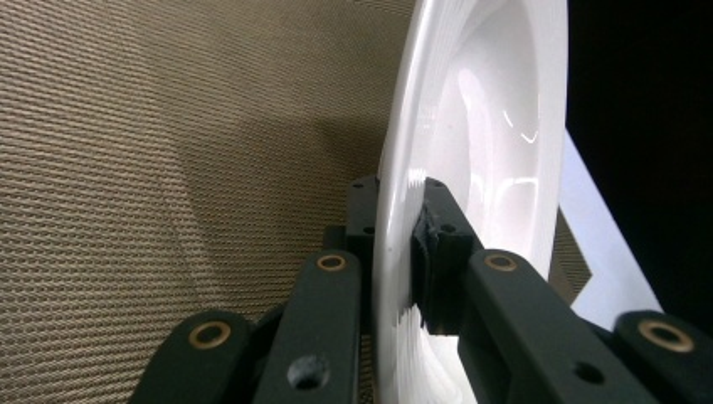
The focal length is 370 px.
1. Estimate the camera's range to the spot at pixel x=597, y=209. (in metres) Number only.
0.403
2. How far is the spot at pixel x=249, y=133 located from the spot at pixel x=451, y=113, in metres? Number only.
0.090
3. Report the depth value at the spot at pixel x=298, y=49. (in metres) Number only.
0.192
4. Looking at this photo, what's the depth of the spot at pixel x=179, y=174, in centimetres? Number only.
12.9
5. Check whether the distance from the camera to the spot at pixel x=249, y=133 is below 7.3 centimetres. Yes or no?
No.
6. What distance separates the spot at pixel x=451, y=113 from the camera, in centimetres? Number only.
16.7
